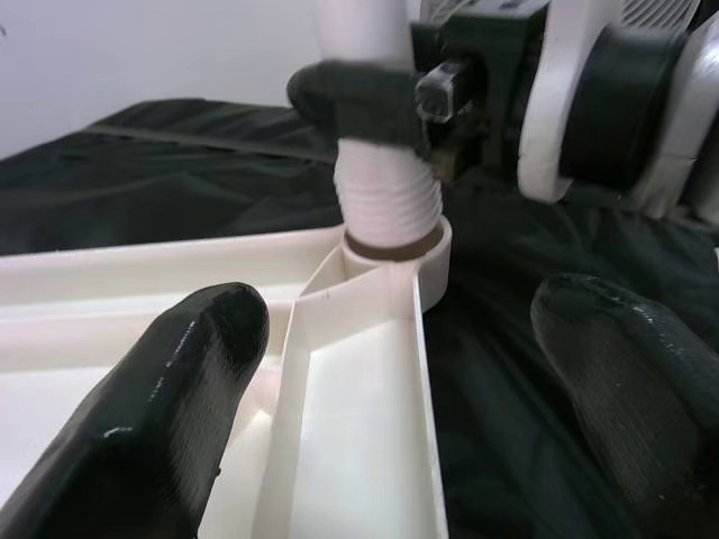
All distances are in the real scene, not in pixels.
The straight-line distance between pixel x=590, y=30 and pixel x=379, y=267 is 12.6cm.
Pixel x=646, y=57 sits 11.3cm from the camera.
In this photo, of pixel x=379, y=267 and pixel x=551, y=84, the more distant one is pixel x=379, y=267.
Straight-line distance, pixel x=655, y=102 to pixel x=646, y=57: 1.2cm.
